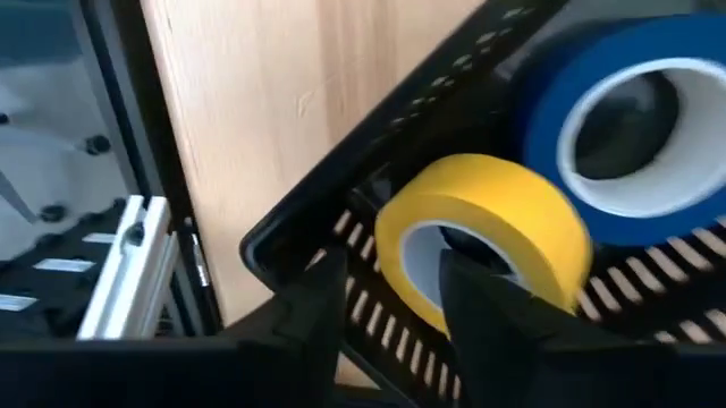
With columns numbered from the left edge, is the column shift that would bring the blue tape roll at column 643, row 207 to the centre negative or positive? Return JSON.
=> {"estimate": "negative"}
After exchanging the two side halves of this picture, would the left half contain the blue tape roll at column 643, row 207? Return JSON.
=> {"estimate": "yes"}
